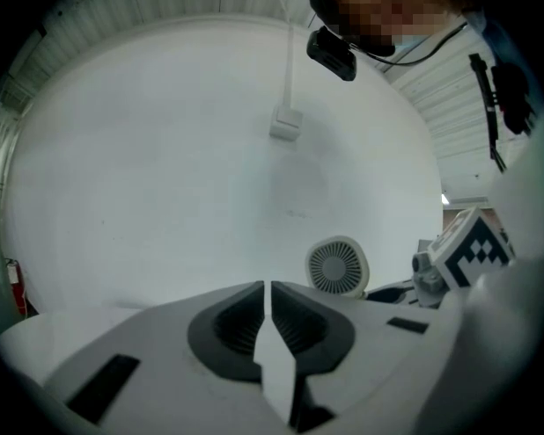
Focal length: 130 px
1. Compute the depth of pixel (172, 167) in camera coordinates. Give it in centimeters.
The camera is 28.2 centimeters from pixel (172, 167).
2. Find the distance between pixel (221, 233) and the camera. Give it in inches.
Roughly 12.3 inches from the viewpoint.
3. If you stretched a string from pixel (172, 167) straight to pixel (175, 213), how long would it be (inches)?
Around 4.8 inches, point to point.
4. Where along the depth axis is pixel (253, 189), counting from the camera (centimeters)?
It's 33.3 centimeters away.
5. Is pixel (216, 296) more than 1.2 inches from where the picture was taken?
Yes
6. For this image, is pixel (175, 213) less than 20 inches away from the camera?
Yes
